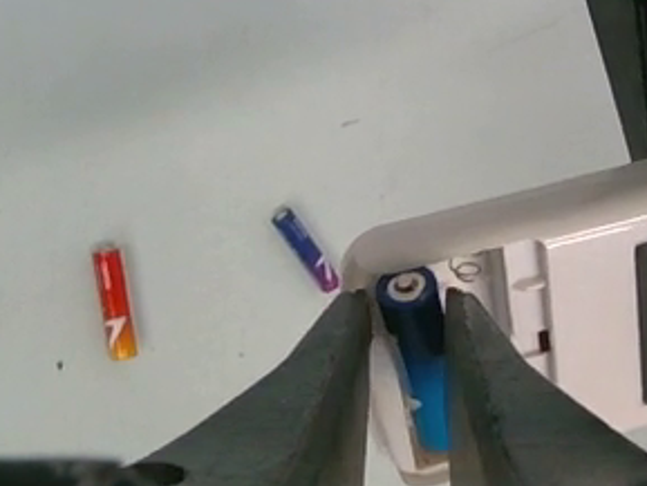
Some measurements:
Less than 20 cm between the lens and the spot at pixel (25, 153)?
no

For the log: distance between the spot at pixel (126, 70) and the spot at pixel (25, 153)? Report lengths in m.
0.053 m

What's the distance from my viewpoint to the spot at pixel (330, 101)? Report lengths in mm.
421 mm

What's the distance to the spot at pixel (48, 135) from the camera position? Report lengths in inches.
13.7 in

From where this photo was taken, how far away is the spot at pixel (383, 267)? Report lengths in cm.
15.9 cm

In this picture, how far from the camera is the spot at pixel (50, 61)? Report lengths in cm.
34.6 cm

